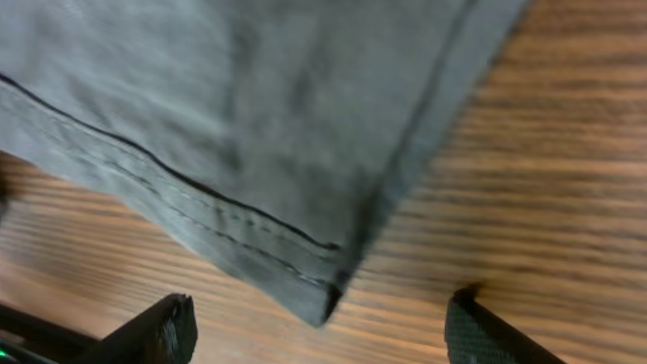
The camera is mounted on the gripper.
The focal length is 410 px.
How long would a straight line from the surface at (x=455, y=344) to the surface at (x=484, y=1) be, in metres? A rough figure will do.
I get 0.08 metres.

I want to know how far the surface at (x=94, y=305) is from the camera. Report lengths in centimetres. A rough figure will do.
25 centimetres or so.

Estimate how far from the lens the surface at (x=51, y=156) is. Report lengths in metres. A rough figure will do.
Estimated at 0.11 metres.

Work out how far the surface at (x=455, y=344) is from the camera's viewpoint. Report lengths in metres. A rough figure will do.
Looks like 0.09 metres.

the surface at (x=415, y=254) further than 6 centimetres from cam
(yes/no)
Yes.

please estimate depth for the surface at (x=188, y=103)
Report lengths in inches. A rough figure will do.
3 inches, roughly.

